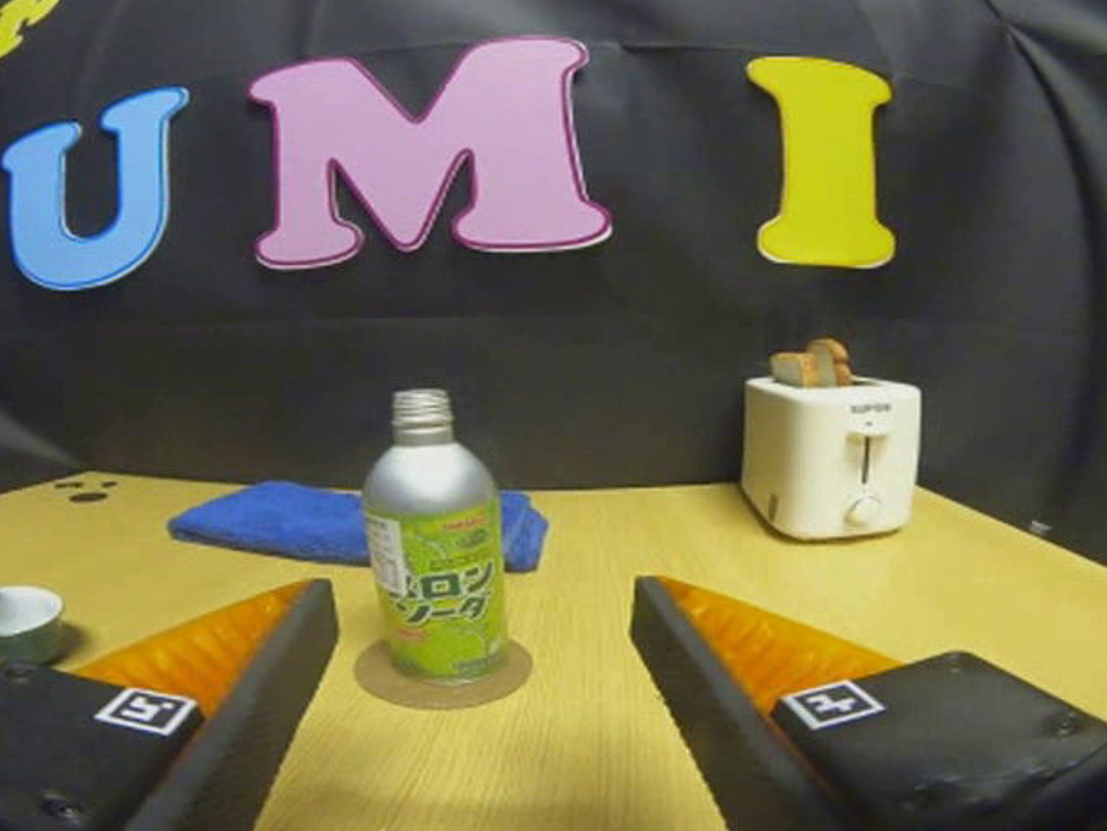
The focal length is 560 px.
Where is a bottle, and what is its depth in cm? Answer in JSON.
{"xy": [430, 496], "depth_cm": 23.1}
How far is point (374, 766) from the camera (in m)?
0.193
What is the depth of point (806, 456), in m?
0.389
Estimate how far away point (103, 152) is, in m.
0.493
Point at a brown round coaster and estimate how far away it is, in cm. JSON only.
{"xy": [390, 685], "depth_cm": 26.1}
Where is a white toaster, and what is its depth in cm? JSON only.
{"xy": [829, 432], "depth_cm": 37.2}
